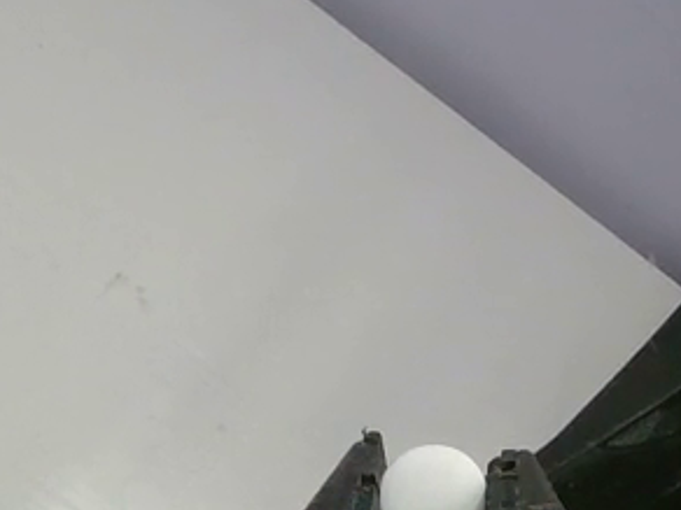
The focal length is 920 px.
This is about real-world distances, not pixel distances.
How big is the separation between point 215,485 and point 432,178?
32.3 cm

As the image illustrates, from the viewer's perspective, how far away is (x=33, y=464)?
45.4 cm

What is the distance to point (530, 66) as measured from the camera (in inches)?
29.78

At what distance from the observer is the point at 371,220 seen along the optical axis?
65.6 cm

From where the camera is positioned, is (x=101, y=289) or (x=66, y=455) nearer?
(x=66, y=455)

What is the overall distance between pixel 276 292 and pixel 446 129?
254mm

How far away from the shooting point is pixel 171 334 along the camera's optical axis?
0.532 m

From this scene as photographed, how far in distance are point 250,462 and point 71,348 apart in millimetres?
111

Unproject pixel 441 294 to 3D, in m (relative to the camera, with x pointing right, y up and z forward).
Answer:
(0.071, -0.028, 0.634)

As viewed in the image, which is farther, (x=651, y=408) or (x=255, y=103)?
(x=255, y=103)

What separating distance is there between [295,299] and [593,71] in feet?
1.069

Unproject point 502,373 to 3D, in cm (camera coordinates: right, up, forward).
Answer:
(11.0, -8.0, 60.9)

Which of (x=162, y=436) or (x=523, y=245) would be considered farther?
(x=523, y=245)

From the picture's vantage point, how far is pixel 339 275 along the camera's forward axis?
610 mm

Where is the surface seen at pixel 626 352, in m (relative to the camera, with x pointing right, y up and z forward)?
(0.217, -0.074, 0.672)

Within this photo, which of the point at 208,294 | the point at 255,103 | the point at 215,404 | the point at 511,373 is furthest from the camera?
the point at 255,103

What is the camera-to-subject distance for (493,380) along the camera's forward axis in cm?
60.1

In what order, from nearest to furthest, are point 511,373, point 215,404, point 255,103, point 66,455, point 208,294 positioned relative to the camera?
point 66,455 < point 215,404 < point 208,294 < point 511,373 < point 255,103

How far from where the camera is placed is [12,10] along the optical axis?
2.135ft

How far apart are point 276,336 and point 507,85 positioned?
340mm

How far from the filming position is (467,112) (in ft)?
2.626

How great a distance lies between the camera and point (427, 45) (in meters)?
0.793

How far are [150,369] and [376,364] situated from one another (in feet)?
0.453
